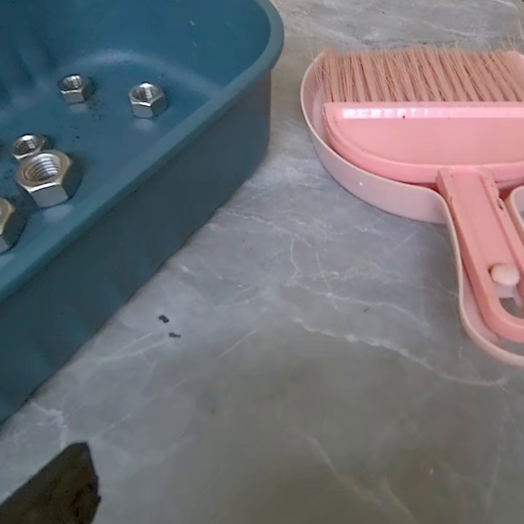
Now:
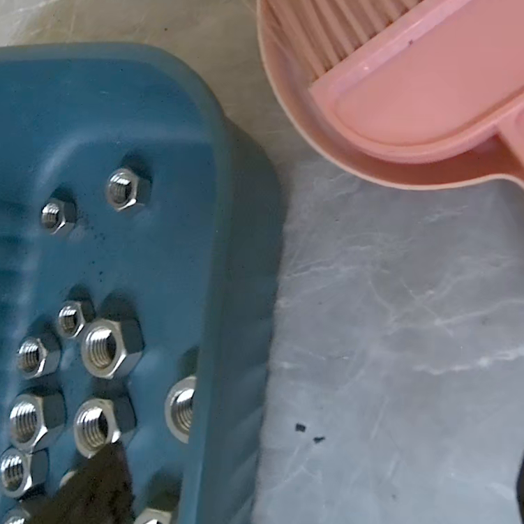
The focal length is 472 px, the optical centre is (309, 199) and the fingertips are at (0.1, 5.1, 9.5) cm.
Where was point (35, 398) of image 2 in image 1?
out of view
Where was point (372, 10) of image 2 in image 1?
[387, 91]
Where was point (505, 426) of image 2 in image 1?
[344, 395]
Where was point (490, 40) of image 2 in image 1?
[454, 136]
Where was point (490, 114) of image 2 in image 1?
[438, 163]
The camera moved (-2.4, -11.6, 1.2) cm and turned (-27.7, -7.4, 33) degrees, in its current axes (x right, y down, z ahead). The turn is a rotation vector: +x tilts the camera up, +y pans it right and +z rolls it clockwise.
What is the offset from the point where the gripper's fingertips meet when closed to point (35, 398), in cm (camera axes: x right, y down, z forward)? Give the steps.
In image 1: out of view, so can't triangulate
Depth ≈ 22.7 cm
Right of the camera ≈ -13.2 cm
Down from the camera ≈ 9.0 cm
Offset = (right, down, depth) - fingertips = (-13.2, 9.0, 22.7) - (0.1, 5.1, 9.5) = (-13.3, 3.9, 13.2) cm
Is that point where the fingertips would close? no
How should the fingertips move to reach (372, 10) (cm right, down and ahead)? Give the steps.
In image 1: (387, 91)
Lens distortion: small
Corrected for the turn = (387, 91) rotated by (27.7, 7.4, -33) degrees = (307, -257)
Disparity in y = -257 - 10 = -267 px
Pixels from centre = -257 - 199 = -456 px
Depth = (focal length × move down - pixels from centre × move ahead) / disparity = (472 × (-11.6) - (-456) × 1.2) / (-267) = (-5475.2 - (-547.2)) / (-267) = -4928 / (-267) = 18.5 cm
Right of the camera ≈ 2.5 cm
Down from the camera ≈ -6.9 cm
Offset = (right, down, depth) - fingertips = (2.5, -6.9, 18.5) - (0.1, 5.1, 9.5) = (2.4, -12.0, 9.0) cm
Is that point where the fingertips would close? no
